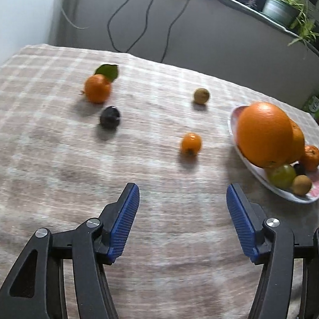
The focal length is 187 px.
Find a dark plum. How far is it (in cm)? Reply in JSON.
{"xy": [110, 117], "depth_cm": 19.2}
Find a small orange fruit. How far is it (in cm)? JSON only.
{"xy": [191, 143], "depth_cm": 20.3}
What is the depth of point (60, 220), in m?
0.115
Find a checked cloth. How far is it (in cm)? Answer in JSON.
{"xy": [35, 164], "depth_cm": 13.4}
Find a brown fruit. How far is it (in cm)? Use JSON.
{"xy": [201, 95], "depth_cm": 28.6}
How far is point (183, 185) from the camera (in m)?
0.182
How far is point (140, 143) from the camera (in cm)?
20.2
